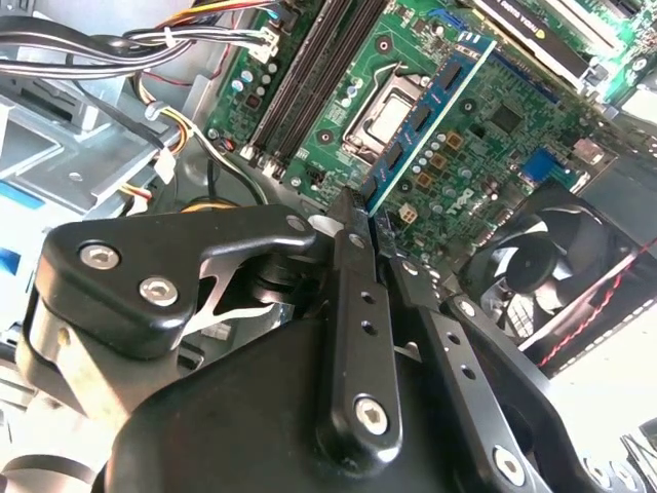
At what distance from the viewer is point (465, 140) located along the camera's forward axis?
0.999ft

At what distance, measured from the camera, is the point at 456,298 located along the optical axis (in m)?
0.123

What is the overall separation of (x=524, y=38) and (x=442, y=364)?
7.59 inches

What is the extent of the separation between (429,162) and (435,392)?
0.255 m

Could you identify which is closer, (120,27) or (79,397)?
(79,397)

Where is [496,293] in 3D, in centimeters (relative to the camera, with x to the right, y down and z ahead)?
(11.2, 3.3, 26.8)

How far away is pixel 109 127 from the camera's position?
24.5 centimetres

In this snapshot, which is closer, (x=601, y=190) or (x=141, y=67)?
(x=141, y=67)

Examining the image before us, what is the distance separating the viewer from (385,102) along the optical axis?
0.287 meters

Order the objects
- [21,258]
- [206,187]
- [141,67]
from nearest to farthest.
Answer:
1. [21,258]
2. [141,67]
3. [206,187]

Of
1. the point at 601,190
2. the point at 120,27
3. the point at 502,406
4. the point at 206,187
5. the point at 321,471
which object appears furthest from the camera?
the point at 206,187

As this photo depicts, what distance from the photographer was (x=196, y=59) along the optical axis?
294mm

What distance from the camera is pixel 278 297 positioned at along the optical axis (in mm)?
114

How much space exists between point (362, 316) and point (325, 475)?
1.36 inches

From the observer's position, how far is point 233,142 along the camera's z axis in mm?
310

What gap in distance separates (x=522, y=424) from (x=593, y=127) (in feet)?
0.876

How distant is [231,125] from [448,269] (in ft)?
0.688

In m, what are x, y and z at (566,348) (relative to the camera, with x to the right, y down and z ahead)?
(0.124, 0.055, 0.210)

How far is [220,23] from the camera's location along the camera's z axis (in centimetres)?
25.5

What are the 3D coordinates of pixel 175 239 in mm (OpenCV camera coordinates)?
(-33, -1, 88)

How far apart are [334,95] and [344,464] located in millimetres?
267

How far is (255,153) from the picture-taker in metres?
0.299

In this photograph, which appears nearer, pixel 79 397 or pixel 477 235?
pixel 79 397
